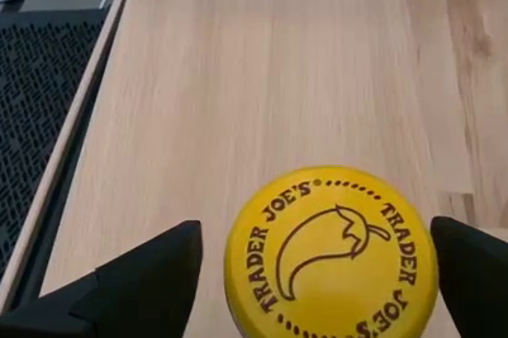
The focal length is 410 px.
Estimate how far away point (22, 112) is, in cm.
60.6
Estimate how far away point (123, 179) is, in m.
0.222
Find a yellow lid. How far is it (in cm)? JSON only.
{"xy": [333, 280], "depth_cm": 8.5}
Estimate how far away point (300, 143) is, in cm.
22.9
